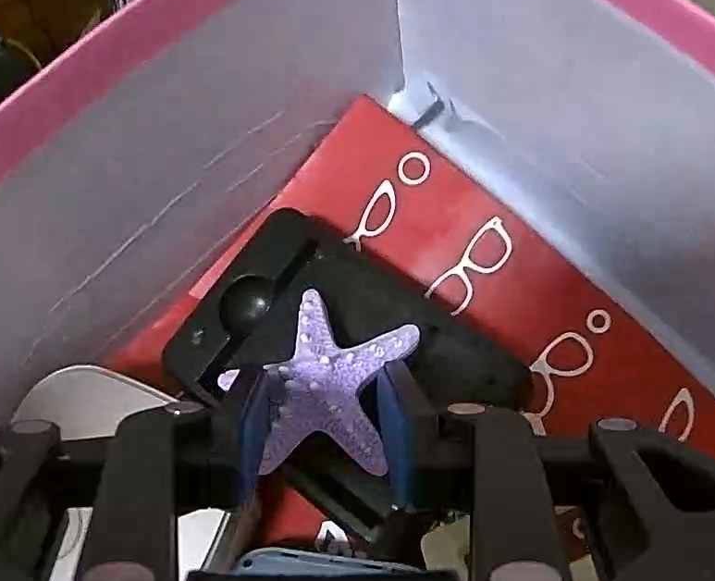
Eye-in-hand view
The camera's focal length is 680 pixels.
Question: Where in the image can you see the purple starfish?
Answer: (324, 386)

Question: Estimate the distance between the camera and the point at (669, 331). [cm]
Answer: 18.8cm

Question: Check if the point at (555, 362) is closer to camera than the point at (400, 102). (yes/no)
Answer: yes

